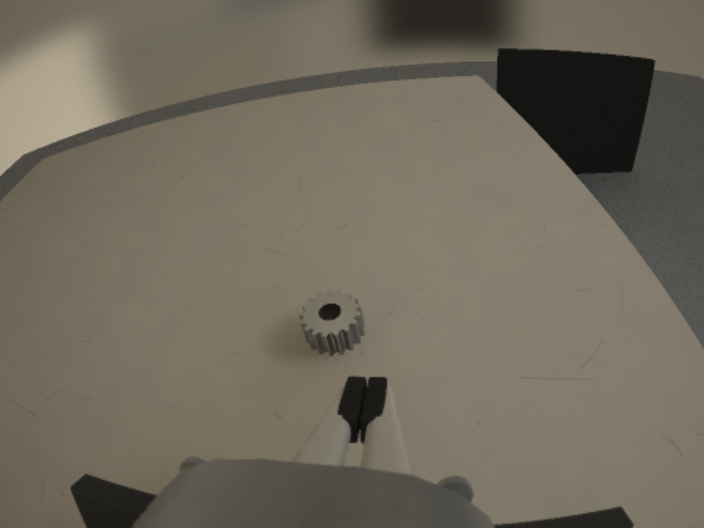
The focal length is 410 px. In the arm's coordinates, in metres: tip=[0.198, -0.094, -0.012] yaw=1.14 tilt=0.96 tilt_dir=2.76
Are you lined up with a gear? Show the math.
Gear: pixel (333, 330)
Going straight down, the gripper lands at: (382, 449)
Error right in the picture ≈ -0.025 m
Error up in the picture ≈ 0.054 m
Picture right, in the arm's axes = (cos(yaw), sin(yaw)) = (cos(1.14), sin(1.14)) = (0.418, 0.909)
Picture up, in the arm's axes = (-sin(yaw), cos(yaw)) = (-0.909, 0.418)
Move = error right × picture right + error up × picture up = -0.025 × (0.418, 0.909) + 0.054 × (-0.909, 0.418) = (-0.060, 0.000) m
Target = tip + move = (0.198, -0.094) + (-0.060, 0.000) = (0.138, -0.094) m
Distance to move = √((-0.060)² + 0.000²) = 0.060 m
Lined up (within 0.02 m)? 0.060 ≥ 0.02, so no
